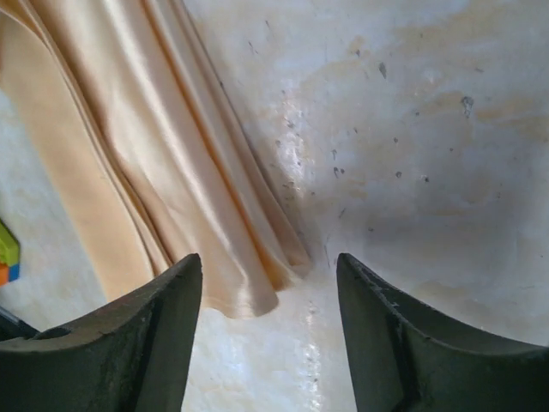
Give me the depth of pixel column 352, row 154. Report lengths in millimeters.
143 millimeters
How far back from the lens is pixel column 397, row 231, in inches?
5.6 inches
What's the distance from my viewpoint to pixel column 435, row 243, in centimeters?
13.5 centimeters
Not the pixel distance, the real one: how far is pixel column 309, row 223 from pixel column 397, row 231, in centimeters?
3.9 centimeters
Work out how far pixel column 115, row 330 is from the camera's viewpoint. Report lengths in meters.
0.073 meters
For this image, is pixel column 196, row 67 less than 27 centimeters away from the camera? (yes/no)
yes
